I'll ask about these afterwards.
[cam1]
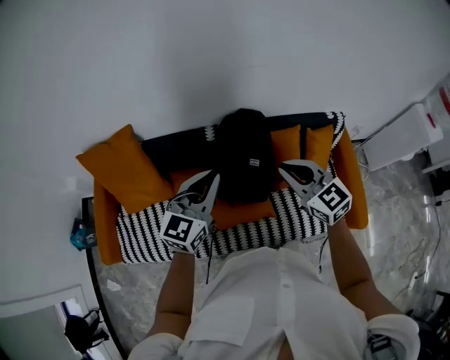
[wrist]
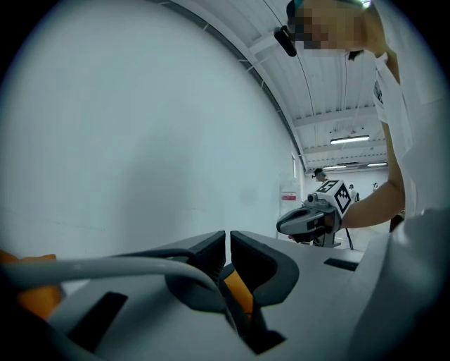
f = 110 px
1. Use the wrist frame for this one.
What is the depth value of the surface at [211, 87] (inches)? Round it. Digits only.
22
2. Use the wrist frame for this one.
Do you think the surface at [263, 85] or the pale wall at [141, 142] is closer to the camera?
pale wall at [141, 142]
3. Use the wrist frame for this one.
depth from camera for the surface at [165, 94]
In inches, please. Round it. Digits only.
14
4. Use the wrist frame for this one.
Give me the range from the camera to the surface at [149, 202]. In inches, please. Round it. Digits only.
13
